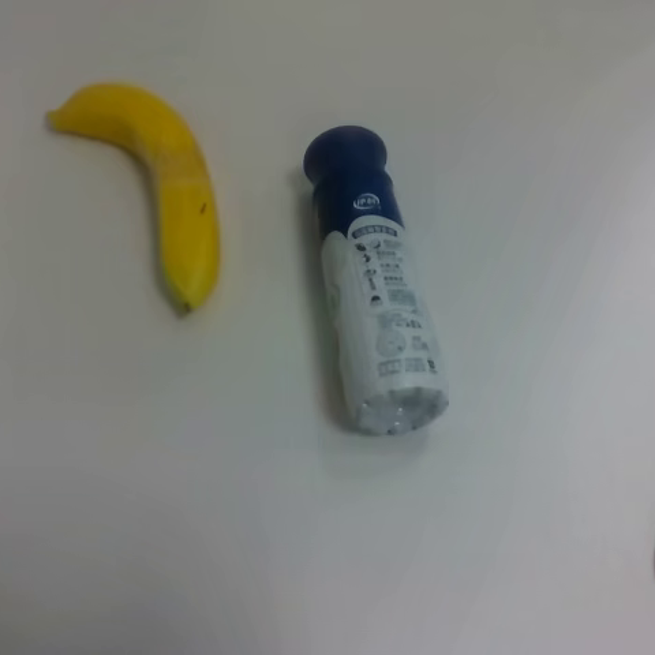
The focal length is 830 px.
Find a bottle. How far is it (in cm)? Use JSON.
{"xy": [393, 375], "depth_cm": 37.5}
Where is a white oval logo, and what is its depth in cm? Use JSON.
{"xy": [366, 201], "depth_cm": 43.3}
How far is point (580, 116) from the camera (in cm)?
54.8
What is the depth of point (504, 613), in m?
0.36
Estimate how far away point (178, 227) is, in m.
0.45
